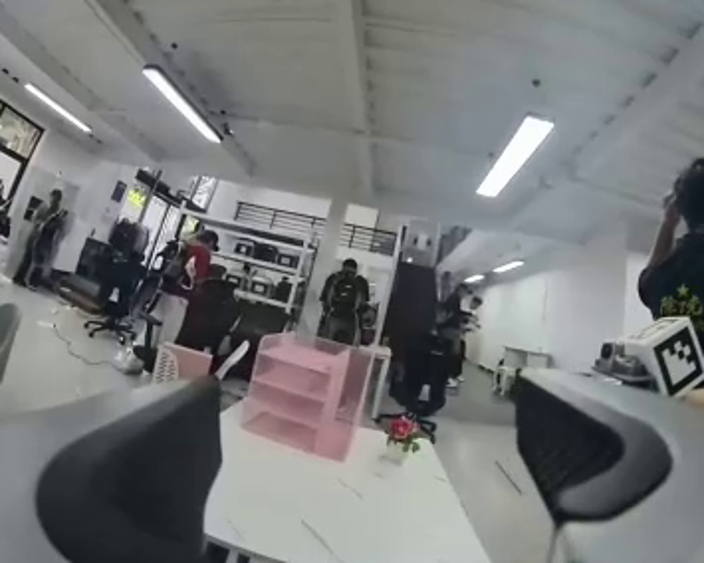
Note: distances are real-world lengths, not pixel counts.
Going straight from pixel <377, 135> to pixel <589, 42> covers 199 centimetres.
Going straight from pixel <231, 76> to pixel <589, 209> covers 429 centimetres.
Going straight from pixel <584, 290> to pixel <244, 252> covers 466 centimetres.
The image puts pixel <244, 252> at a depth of 383 centimetres.
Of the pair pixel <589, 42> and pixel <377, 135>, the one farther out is pixel <377, 135>.
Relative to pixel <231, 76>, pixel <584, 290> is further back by 123 centimetres.
